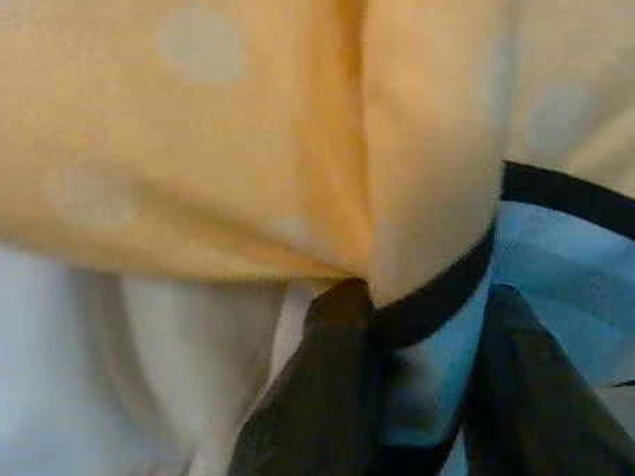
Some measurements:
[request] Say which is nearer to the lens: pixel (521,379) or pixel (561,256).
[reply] pixel (521,379)
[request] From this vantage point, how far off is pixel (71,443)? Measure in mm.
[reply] 105
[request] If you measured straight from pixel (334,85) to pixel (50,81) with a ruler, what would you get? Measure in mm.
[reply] 35
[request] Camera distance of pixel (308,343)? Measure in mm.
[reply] 69
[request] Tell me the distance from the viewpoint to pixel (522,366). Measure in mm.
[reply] 65
